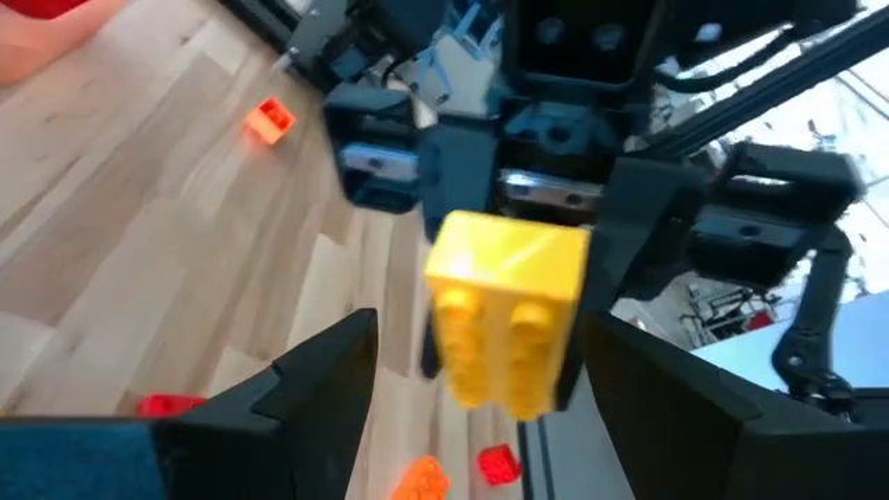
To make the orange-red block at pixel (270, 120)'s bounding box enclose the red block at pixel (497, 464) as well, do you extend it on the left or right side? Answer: Right.
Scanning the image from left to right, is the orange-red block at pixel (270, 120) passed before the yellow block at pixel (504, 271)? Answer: Yes.
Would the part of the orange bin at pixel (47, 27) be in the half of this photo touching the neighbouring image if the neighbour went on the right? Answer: No.
